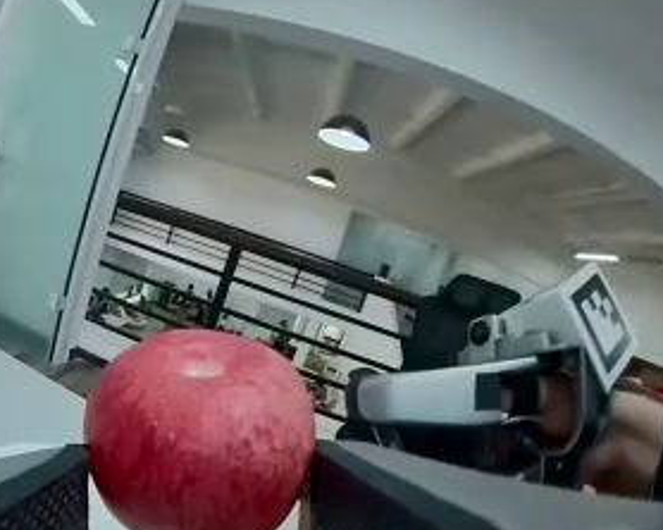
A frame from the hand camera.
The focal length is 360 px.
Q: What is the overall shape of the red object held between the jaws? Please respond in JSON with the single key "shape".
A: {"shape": "round"}
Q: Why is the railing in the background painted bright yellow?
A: The railing is black, not yellow.
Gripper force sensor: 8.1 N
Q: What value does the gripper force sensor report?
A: The gripper force sensor reports 8.1 N.
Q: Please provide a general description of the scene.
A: A gripper holds a piece of red fruit in the foreground, while a hand on the right is near another device bearing a black-and-white square marker. Behind them is an indoor space with a dark railing, a glass panel on the left, and lamps hanging from a pale ceiling.
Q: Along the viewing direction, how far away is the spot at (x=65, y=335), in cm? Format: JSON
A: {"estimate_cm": 155.3}
